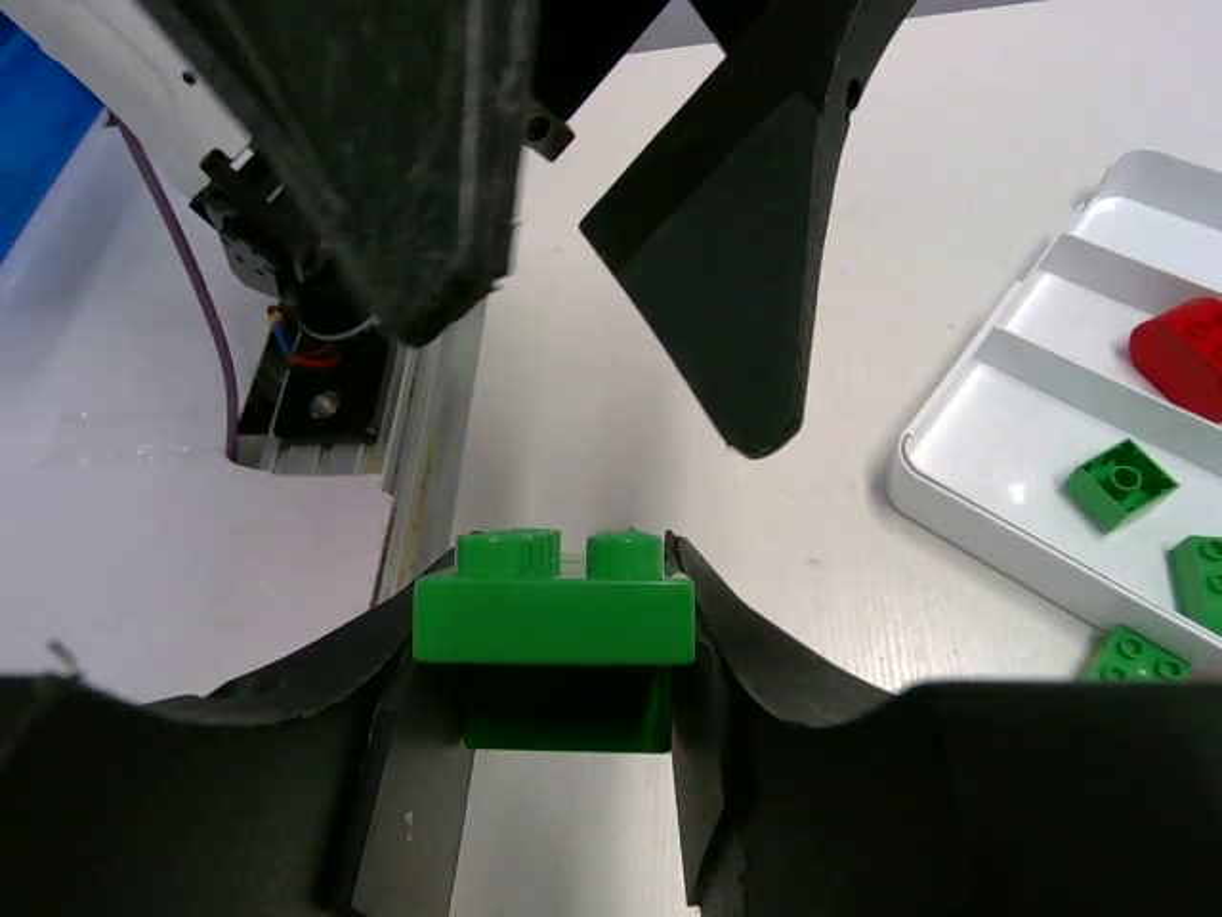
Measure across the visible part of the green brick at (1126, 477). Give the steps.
Actual span ≈ 4.0 cm
Edge pixels: (1085, 515), (1149, 457)
Apparent span = √((1149 − 1085)² + (515 − 457)²) = 86 px
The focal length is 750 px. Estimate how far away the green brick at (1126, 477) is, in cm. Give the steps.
Distance = focal length × actual span / apparent span = 750 × 4.0 / 86 = 34.9 cm
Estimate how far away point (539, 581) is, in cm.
8.4
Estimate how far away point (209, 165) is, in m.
0.37
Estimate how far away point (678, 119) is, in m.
0.17
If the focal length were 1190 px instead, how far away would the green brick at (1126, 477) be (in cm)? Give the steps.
Distance = focal length × actual span / apparent span = 1190 × 4.0 / 86 = 55.3 cm
